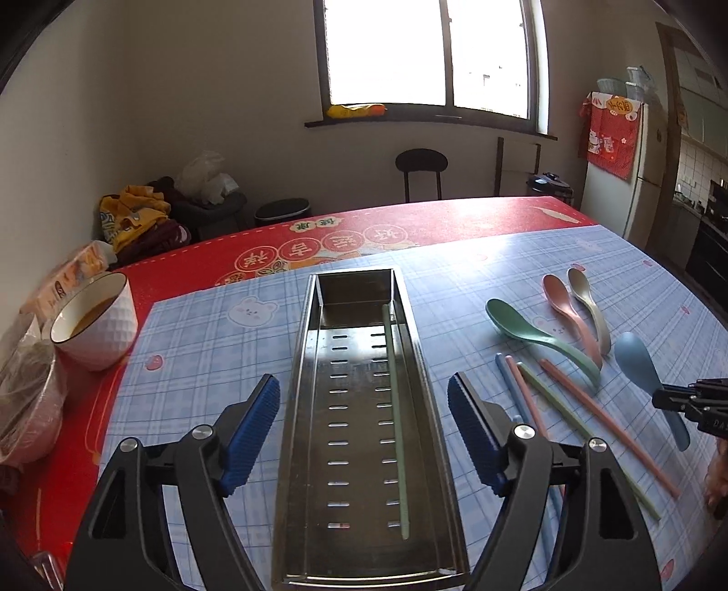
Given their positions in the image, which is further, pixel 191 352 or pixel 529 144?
pixel 529 144

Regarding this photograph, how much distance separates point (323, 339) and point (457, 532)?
0.210m

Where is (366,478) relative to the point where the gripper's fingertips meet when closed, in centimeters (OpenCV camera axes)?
(0.4, 8.4, 3.3)

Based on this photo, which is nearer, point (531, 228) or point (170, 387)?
point (170, 387)

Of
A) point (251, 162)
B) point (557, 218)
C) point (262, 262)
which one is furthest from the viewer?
point (251, 162)

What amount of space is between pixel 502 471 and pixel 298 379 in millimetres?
152

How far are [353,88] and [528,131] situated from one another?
105.4cm

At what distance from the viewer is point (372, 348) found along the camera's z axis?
0.261 m

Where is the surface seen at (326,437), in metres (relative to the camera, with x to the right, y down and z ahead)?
(-0.026, 0.100, 0.190)

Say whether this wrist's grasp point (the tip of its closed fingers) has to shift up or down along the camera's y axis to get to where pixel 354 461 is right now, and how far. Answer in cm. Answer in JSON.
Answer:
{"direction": "down", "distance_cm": 7.6}

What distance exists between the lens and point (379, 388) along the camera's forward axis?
22.5cm

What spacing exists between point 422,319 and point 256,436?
0.231m

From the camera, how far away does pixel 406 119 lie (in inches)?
42.89

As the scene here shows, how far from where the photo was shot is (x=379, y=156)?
1165 millimetres

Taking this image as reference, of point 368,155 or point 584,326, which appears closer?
point 584,326

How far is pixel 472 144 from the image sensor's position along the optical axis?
1.229 metres

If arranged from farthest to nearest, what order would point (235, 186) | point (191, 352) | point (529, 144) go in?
point (529, 144) → point (235, 186) → point (191, 352)

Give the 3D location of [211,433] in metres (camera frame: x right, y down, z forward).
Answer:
(-0.044, 0.038, 0.067)

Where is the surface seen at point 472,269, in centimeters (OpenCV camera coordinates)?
(15.1, -4.6, 36.2)

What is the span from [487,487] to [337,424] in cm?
12.2

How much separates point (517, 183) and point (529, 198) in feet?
3.348

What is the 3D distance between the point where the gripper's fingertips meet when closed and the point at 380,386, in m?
0.102

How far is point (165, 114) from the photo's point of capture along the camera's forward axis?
30.29 inches

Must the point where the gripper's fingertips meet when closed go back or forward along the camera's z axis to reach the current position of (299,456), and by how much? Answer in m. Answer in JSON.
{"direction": "forward", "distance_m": 0.025}

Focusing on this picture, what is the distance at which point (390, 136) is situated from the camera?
1122 millimetres

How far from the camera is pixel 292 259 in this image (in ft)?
1.355

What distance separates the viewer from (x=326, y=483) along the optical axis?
0.161 metres
